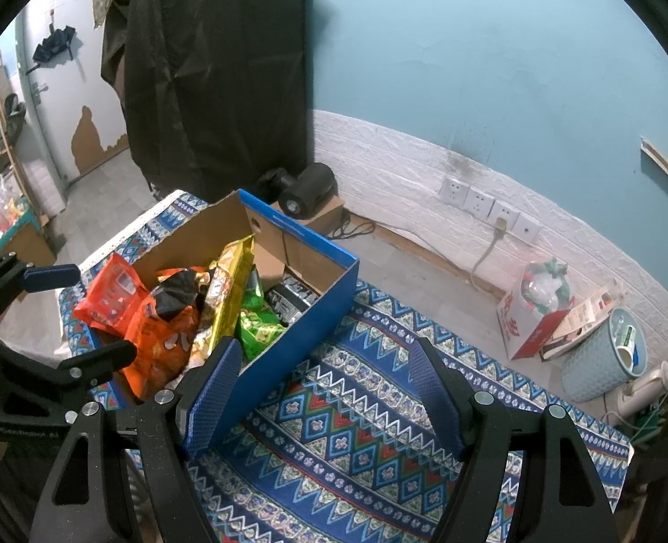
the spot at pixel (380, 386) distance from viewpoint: 0.32 m
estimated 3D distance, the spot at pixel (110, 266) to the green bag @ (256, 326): 0.21 m
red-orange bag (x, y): (108, 295)
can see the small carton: yes
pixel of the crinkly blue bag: no crinkly blue bag visible
